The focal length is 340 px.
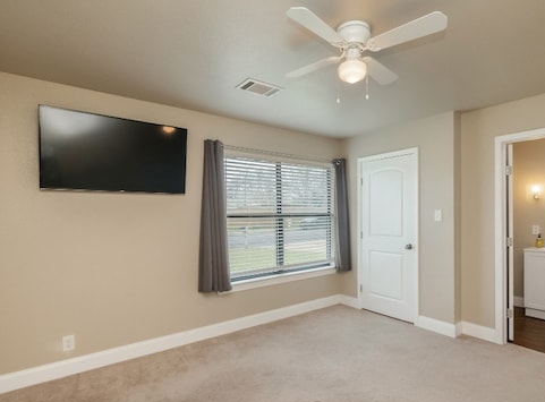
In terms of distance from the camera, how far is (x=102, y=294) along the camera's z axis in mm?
3175

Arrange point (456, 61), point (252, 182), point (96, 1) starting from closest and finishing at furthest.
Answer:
point (96, 1)
point (456, 61)
point (252, 182)

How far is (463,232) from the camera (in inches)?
139

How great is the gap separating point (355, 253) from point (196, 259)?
2.21 metres

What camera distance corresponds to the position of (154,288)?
3431mm

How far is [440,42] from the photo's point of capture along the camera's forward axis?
2.08 metres

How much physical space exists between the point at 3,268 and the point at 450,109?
13.9 feet

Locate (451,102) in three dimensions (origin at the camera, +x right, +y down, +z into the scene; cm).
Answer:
(177, -97, 319)

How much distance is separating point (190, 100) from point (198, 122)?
1.30ft

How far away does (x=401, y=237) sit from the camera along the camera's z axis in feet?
13.2

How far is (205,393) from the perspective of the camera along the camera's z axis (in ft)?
8.33

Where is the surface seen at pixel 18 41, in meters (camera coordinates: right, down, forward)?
(-1.58, -1.00, 2.36)

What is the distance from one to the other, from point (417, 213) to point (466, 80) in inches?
64.2

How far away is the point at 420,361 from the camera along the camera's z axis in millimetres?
2855

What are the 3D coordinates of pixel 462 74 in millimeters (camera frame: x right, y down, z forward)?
(1498, -993, 2533)

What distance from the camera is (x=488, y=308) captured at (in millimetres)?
3267

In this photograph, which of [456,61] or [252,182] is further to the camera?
[252,182]

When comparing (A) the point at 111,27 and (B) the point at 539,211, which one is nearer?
(A) the point at 111,27

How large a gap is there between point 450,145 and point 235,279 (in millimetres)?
2848

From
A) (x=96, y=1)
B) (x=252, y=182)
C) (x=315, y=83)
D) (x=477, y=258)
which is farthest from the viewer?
(x=252, y=182)

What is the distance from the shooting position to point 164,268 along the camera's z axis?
3494 millimetres

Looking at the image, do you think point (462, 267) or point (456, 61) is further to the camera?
point (462, 267)

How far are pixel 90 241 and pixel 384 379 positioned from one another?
2.76 m
